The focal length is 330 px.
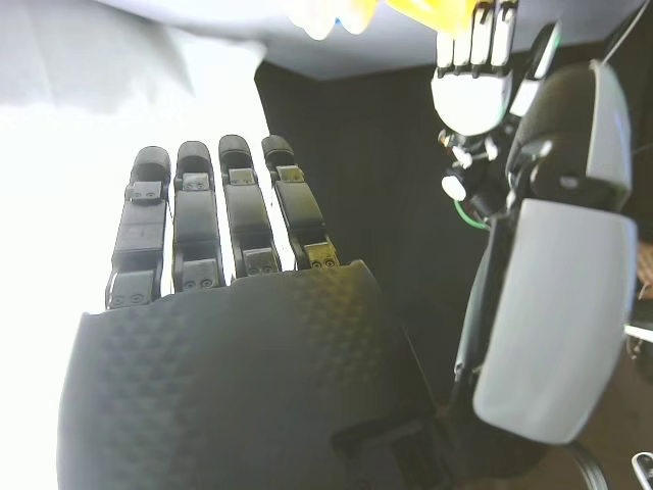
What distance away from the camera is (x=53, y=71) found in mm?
332

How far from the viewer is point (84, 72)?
0.357 metres

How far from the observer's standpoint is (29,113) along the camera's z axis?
318mm

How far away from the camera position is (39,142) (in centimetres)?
32.8

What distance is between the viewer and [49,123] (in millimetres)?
334

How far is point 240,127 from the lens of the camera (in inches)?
20.63

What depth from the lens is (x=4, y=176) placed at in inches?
12.12

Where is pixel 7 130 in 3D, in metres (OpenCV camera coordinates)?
(-0.325, -0.135, 0.305)

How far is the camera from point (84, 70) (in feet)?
1.171

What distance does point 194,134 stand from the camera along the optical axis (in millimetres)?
474
